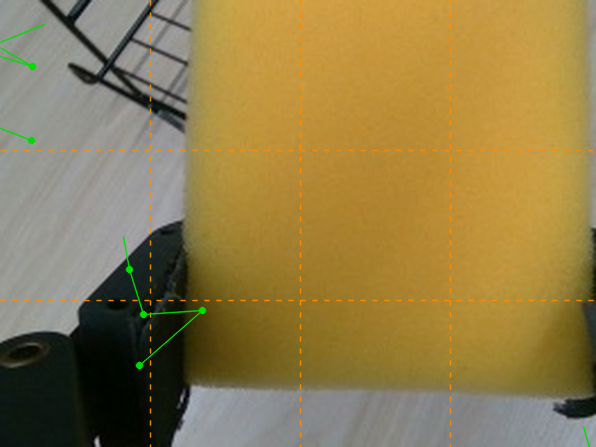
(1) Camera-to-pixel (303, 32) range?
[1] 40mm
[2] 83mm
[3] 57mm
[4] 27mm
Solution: 2
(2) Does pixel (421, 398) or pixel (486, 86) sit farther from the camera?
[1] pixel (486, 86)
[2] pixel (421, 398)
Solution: 2
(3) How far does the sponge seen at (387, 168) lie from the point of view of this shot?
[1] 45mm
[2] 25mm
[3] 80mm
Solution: 3
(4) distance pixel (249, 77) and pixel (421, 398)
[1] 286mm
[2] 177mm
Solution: 2
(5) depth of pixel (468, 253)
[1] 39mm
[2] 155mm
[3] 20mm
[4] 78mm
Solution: 4
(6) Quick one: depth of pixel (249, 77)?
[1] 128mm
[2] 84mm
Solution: 2
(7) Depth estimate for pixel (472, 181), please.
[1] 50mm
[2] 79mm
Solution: 2
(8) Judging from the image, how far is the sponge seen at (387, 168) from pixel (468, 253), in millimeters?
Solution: 19mm
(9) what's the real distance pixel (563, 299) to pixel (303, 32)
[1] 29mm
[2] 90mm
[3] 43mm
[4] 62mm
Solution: 4
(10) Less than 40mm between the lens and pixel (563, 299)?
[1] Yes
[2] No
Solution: 2
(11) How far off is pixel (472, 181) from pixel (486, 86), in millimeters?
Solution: 16mm
